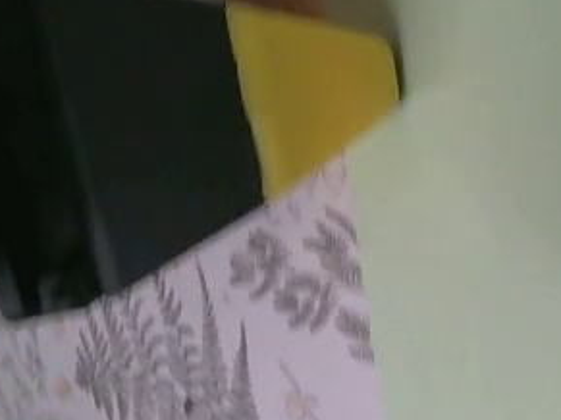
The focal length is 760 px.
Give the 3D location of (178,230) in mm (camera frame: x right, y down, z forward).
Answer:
(-18, 4, 139)

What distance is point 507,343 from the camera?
5.72 inches

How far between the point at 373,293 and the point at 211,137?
0.205 feet

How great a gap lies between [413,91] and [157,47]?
0.175ft

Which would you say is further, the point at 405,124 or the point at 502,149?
the point at 405,124

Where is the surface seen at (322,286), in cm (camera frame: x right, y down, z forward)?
(1.1, 1.9, 19.3)

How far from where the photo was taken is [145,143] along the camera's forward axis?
13.5cm

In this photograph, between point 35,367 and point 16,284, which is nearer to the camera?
point 16,284

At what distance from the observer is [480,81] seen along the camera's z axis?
14.0cm

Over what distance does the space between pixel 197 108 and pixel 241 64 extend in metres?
0.011

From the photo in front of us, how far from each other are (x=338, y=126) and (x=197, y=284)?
0.378 feet

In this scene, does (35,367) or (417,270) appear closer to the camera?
(417,270)

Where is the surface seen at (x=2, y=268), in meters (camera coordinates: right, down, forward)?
(-0.049, 0.011, 0.145)

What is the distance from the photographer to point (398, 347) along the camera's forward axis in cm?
17.3

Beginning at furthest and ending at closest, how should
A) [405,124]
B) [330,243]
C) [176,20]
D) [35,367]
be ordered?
[35,367] > [330,243] > [405,124] > [176,20]

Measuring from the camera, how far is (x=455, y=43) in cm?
14.4

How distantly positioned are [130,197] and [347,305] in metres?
0.070

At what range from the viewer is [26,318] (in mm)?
147

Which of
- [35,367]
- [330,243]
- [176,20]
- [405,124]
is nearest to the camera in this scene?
[176,20]

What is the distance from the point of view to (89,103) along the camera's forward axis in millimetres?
133

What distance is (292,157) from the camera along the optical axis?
139mm

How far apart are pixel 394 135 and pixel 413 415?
0.065 metres

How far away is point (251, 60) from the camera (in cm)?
13.3
